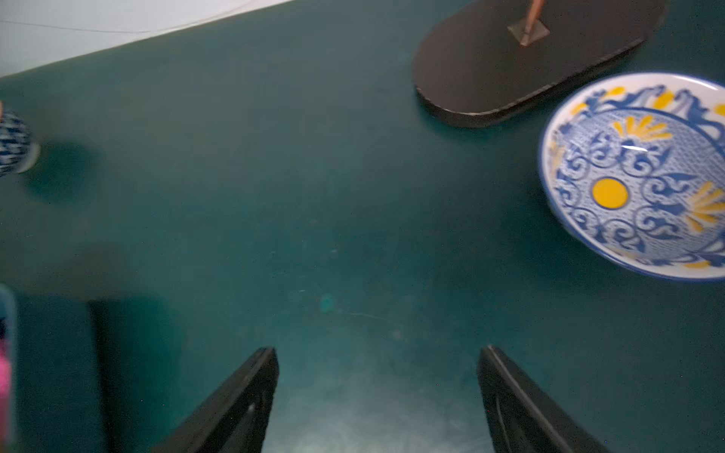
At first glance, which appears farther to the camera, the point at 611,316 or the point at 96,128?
the point at 96,128

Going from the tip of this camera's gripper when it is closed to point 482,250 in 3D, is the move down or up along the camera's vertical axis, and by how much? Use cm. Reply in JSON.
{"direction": "up", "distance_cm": 3.1}

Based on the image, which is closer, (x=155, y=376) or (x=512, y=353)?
(x=512, y=353)

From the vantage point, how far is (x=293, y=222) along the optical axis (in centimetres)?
25.7

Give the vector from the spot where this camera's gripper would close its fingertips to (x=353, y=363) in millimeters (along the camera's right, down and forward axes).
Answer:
(-9, 54, 110)

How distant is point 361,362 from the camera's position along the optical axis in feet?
0.67

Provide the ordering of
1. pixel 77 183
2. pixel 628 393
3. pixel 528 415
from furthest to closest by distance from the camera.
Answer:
pixel 77 183
pixel 628 393
pixel 528 415

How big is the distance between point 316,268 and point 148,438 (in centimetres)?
20.4

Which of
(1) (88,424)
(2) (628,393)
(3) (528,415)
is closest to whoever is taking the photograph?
(3) (528,415)

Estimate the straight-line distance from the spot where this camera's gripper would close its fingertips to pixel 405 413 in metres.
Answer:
0.12

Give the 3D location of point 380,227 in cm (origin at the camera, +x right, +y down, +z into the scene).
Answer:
(1.6, 0.2, 23.5)

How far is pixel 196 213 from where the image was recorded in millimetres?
292

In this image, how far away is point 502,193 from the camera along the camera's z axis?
0.715 feet

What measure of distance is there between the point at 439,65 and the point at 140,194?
385mm

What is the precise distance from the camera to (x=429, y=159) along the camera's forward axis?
0.800ft

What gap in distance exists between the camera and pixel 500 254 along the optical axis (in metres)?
0.20

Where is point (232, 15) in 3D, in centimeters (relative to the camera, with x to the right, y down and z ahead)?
(-20.8, -31.0, 40.2)

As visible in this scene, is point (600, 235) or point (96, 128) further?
point (96, 128)

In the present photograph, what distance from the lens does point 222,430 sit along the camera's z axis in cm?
7.2

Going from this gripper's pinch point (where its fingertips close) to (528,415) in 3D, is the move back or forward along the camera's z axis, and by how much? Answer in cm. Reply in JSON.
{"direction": "back", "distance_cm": 2.7}

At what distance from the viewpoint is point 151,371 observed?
0.24 meters

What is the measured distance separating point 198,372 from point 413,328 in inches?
7.89

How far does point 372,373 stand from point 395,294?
2.35 inches

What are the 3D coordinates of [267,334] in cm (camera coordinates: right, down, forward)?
(-8.6, 9.2, 22.9)

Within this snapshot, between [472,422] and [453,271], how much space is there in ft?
0.32

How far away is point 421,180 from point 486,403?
0.18 meters

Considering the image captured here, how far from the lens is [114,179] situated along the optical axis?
1.133 feet
